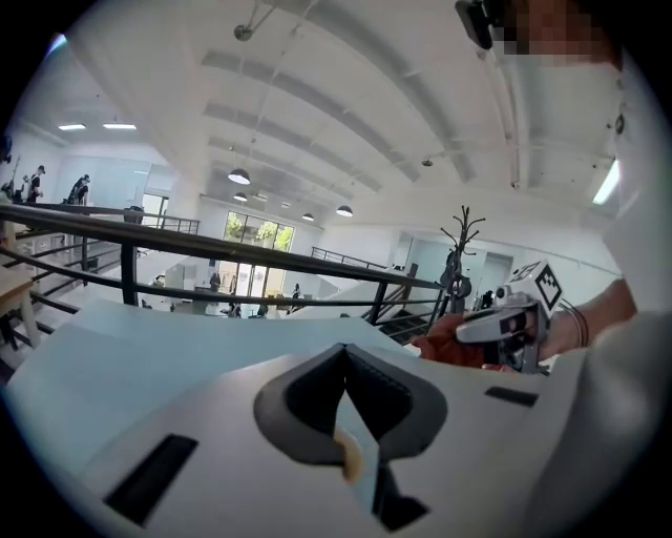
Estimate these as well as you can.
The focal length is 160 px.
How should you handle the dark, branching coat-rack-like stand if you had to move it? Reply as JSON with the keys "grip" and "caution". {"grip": "hold the main upright pole rather than the thin branches", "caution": "keep it upright and move slowly so it doesn't tip over"}
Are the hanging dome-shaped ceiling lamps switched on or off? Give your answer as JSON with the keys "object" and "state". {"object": "hanging dome-shaped ceiling lamps", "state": "on"}
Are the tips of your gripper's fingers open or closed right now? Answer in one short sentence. The tips of my gripper's fingers are closed together.
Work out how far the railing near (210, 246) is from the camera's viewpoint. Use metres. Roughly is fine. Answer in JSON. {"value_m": 0.5}
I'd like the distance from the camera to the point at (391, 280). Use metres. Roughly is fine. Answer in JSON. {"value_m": 1.2}
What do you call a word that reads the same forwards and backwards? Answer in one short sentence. It is called a palindrome.
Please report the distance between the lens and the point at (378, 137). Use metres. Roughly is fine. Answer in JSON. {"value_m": 3.0}
